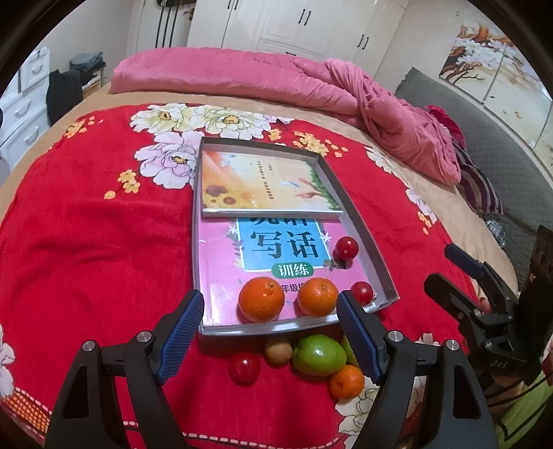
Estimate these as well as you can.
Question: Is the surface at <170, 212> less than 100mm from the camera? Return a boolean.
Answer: False

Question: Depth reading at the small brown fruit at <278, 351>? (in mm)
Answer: 169mm, roughly.

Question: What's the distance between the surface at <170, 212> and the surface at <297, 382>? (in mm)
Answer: They're about 231mm apart.

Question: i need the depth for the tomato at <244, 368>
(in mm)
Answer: Close to 151mm.

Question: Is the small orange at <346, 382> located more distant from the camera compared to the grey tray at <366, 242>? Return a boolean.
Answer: False

